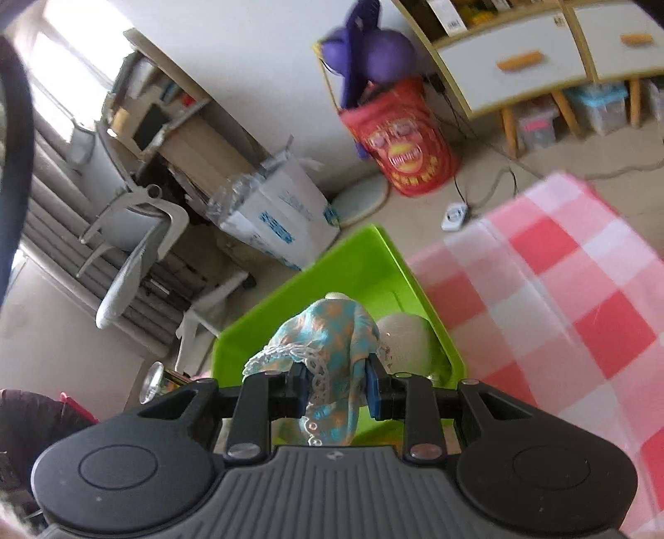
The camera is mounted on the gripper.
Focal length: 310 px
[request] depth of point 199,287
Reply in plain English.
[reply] Roughly 160.8 centimetres.
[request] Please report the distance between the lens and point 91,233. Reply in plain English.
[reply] Estimated at 73.9 centimetres.
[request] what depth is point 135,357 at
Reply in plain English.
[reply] 146.9 centimetres.
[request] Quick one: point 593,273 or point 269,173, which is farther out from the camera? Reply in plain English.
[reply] Point 269,173 is further.
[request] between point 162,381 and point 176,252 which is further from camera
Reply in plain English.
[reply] Point 176,252 is farther.
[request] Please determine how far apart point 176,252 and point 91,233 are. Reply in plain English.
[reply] 79.3 centimetres or so.
